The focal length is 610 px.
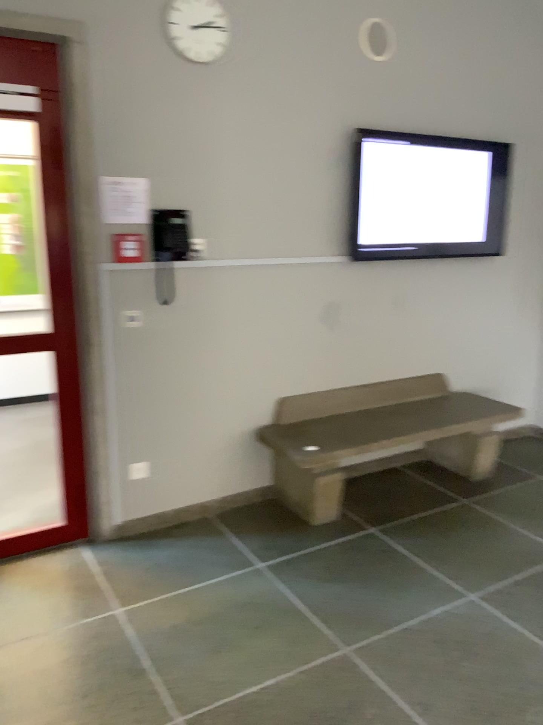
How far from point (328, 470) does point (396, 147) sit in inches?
75.4

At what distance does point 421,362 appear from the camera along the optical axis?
163 inches

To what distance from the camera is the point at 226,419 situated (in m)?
3.44

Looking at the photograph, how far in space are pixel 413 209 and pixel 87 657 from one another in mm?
2946

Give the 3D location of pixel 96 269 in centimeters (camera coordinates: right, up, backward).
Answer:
(-83, 41, -289)

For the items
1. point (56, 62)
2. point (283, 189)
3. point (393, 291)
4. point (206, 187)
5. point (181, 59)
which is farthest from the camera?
point (393, 291)

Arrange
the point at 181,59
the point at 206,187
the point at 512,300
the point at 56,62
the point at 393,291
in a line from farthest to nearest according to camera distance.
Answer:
the point at 512,300, the point at 393,291, the point at 206,187, the point at 181,59, the point at 56,62

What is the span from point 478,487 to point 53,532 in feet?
8.13

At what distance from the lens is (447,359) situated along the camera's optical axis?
4242mm

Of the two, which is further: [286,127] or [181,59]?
[286,127]

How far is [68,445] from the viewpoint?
3006mm

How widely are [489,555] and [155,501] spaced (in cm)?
175

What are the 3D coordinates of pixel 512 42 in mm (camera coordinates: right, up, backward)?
(1586, 2046, -3973)

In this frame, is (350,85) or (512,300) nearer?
(350,85)

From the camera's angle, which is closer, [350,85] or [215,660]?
[215,660]

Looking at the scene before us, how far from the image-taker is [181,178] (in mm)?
3047

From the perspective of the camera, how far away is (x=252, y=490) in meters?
3.57

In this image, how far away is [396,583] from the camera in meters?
2.76

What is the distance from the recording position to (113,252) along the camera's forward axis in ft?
9.65

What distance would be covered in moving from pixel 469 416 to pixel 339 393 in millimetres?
825

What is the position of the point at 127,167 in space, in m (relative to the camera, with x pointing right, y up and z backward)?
(-0.68, 0.89, -2.89)

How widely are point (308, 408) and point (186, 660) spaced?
5.56ft

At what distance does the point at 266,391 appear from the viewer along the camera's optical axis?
355 centimetres
